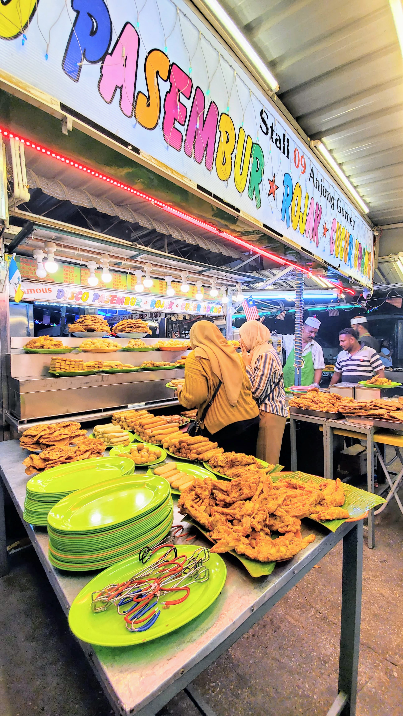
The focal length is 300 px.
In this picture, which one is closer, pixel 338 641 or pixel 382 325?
pixel 338 641

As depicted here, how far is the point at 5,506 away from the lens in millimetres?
3271

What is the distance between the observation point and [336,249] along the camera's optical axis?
5094 mm

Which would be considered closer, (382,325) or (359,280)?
(359,280)

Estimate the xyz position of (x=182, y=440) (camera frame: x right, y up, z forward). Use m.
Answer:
(-0.15, -0.62, 2.26)

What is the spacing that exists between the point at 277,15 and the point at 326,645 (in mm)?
4750

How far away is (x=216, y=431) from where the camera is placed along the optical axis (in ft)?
10.1

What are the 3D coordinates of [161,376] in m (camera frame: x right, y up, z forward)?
(-0.58, -0.27, 4.38)

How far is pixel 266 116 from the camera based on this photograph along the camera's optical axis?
10.0ft

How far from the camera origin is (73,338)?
4.18 metres

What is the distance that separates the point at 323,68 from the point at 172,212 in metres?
1.93

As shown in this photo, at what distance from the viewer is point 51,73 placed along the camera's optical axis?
5.07ft

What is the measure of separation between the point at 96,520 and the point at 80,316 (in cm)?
390

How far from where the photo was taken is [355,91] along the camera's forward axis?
3.11m

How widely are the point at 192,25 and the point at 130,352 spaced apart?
3320 millimetres

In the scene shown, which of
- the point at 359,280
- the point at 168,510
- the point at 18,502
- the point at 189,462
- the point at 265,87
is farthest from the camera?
the point at 359,280

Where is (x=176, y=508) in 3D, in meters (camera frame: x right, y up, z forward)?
(-0.14, -0.81, 1.63)

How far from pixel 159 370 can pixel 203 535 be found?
3.13 metres

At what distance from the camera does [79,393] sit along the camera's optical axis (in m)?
3.38

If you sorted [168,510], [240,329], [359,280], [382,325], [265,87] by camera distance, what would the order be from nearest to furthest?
1. [168,510]
2. [265,87]
3. [240,329]
4. [359,280]
5. [382,325]

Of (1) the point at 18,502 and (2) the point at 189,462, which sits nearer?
(1) the point at 18,502

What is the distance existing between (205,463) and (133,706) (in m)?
1.35

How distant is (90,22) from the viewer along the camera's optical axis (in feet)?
5.45
